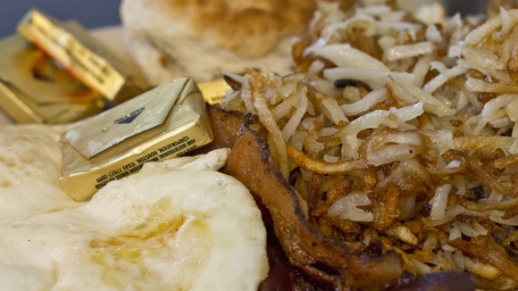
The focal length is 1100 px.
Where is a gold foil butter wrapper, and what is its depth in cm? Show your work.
Pixel: (134, 137)
Edge pixels: (59, 178), (204, 101)
Size in the image = sqrt((204 - 59)^2 + (178 - 101)^2) = 164 px
True size: about 3.9 cm
Depth = focal length * true size / size in the image = 1100 * 3.9 / 164 = 26.2 cm
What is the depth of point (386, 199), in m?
0.249
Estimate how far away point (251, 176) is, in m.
0.247
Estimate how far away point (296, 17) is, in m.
0.330
